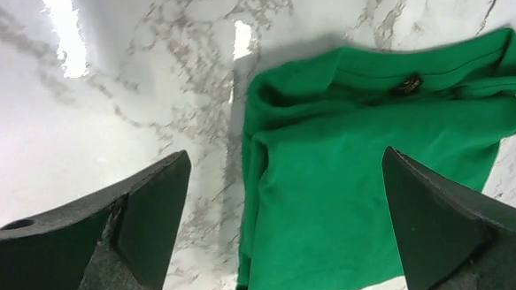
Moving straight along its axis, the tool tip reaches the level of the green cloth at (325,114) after 3.6 cm.
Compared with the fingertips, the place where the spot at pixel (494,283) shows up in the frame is lower.
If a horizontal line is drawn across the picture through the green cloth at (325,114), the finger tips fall below it.
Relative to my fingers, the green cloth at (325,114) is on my right.
